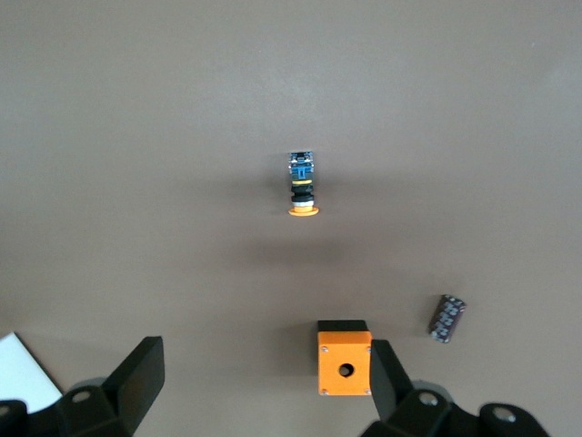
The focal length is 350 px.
Q1. Range to the spot at 511,163?
A1. The image puts the spot at 511,163 at a depth of 0.457m.

Q2. Range to the spot at 337,55?
A2. The image puts the spot at 337,55 at a depth of 0.430m.

Q3. Range to the spot at 209,75?
A3. The image puts the spot at 209,75 at a depth of 0.438m.

Q4. Range to the spot at 477,259?
A4. The image puts the spot at 477,259 at a depth of 0.489m.

